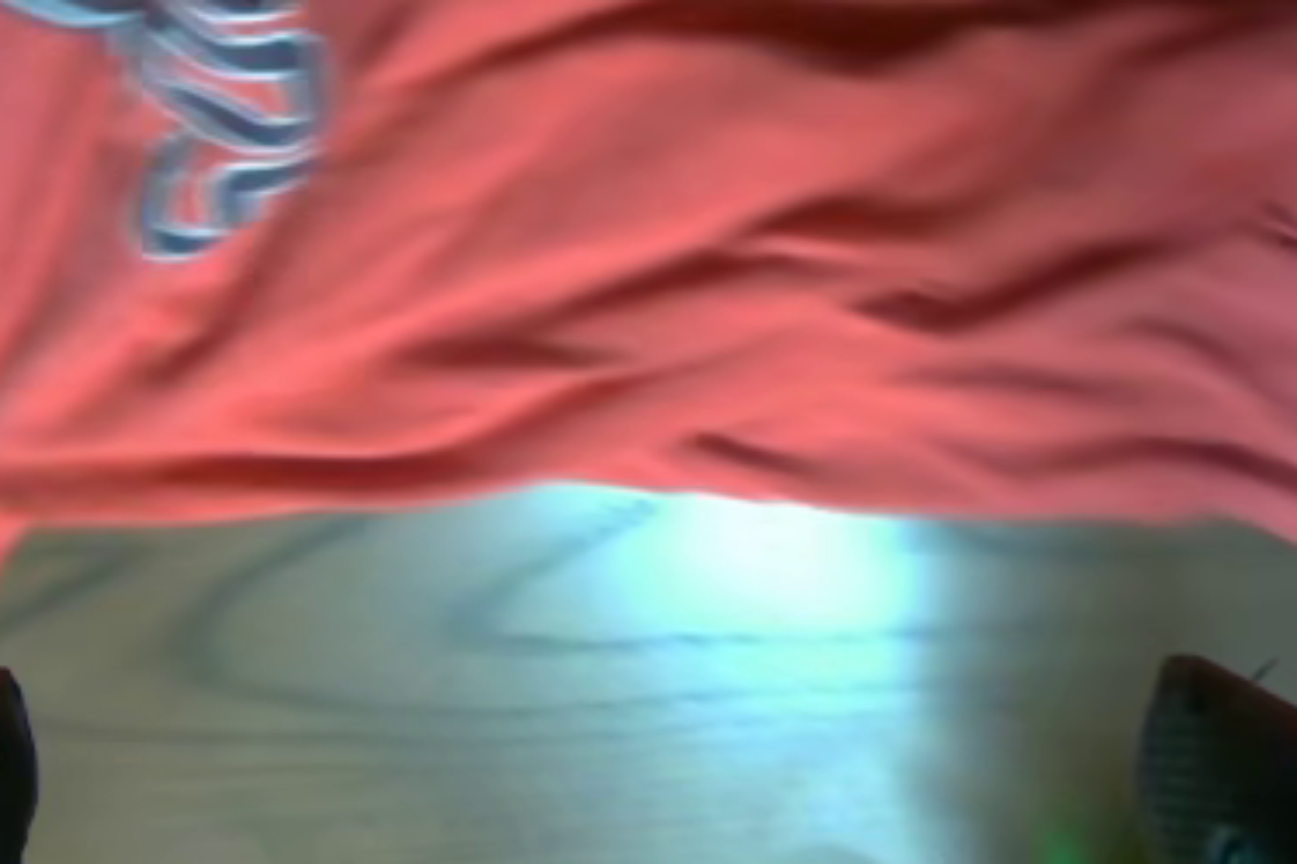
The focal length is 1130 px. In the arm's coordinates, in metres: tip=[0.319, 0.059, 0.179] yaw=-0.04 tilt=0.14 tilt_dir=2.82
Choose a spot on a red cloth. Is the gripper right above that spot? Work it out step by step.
Red cloth: at (1121, 206)
Where the gripper would land: (685, 210)
Offset right in the image ~ 0.098 m
Offset up in the image ~ 0.001 m
Image right, in the arm's axes = (cos(yaw), sin(yaw)) = (cos(-0.04), sin(-0.04)) = (0.999, -0.040)
Image up, in the arm's axes = (-sin(yaw), cos(yaw)) = (0.040, 0.999)
Move = offset right * image right + offset up * image up = 0.098 * (0.999, -0.040) + 0.001 * (0.040, 0.999) = (0.098, -0.003) m
Target = tip + move = (0.319, 0.059) + (0.098, -0.003) = (0.417, 0.056) m
Distance to move = sqrt(0.098**2 + (-0.003)**2) = 0.098 m
Lined up (within 0.02 m)? 0.098 >= 0.02, so no
